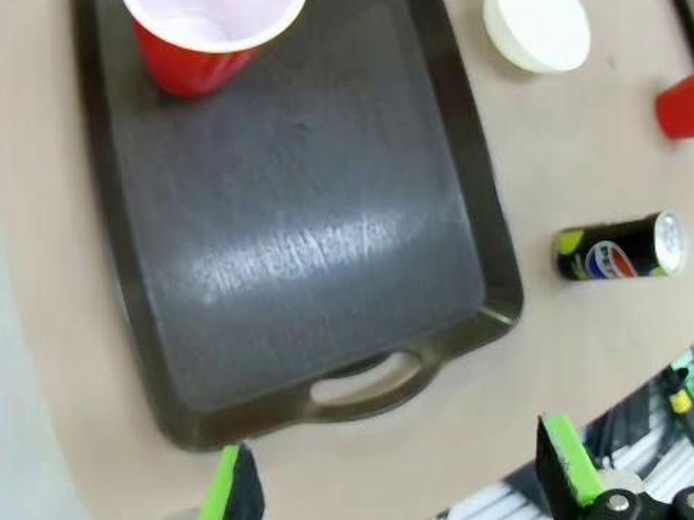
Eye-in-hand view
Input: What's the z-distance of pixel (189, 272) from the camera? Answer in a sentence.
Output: Its depth is about 332 mm.
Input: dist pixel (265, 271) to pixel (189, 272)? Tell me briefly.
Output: About 52 mm.
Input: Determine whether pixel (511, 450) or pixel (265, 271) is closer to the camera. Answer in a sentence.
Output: Pixel (265, 271) is closer to the camera.
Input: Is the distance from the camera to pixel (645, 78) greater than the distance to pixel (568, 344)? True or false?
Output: true
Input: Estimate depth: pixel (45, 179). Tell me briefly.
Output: Somewhere near 293 mm.
